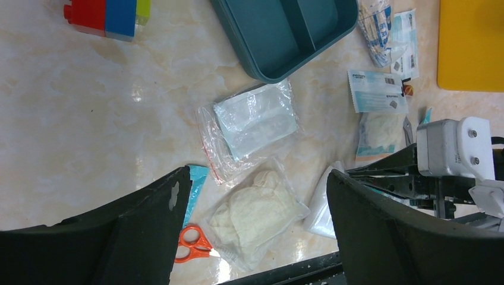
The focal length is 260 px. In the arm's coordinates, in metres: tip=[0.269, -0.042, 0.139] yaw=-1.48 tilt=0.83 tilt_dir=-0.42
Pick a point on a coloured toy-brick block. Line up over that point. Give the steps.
Coloured toy-brick block: pixel (82, 13)
Spot straight below the gripper: (197, 143)
Error right in the picture: about -0.084 m
Error up in the picture: about 0.101 m
Picture right, in the arm's axes = (cos(yaw), sin(yaw)) = (cos(-1.48), sin(-1.48)) = (0.091, -0.996)
Picture up, in the arm's axes = (-sin(yaw), cos(yaw)) = (0.996, 0.091)
Move = error right * picture right + error up * picture up = -0.084 * (0.091, -0.996) + 0.101 * (0.996, 0.091) = (0.093, 0.093) m
New position = tip + move = (0.269, -0.042) + (0.093, 0.093) = (0.362, 0.051) m
Length of the move = sqrt(0.093^2 + 0.093^2) = 0.132 m
Lined up already (within 0.02 m)? 0.132 >= 0.02, so no
